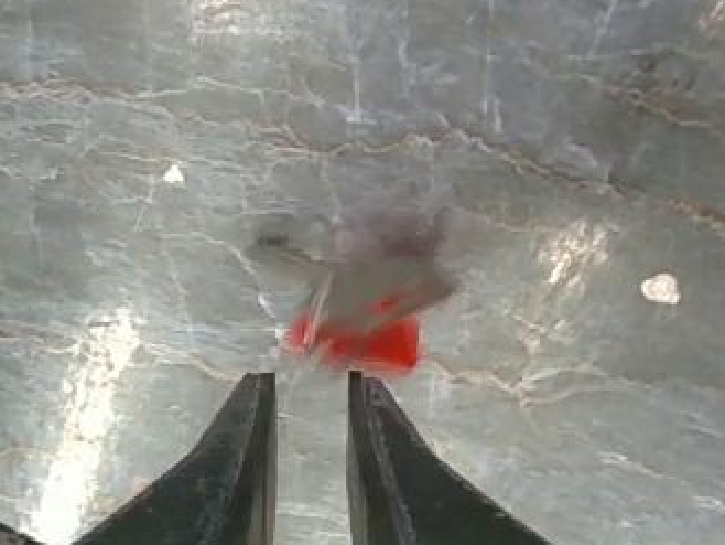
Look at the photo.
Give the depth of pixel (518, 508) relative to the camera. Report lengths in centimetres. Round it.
Around 21 cm
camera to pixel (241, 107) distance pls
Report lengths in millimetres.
Around 184 mm
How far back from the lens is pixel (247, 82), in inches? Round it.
Around 7 in
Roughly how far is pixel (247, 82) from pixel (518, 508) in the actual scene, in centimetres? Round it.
Around 11 cm
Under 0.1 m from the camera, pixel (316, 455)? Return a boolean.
False
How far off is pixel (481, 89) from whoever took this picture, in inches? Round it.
Around 7 in
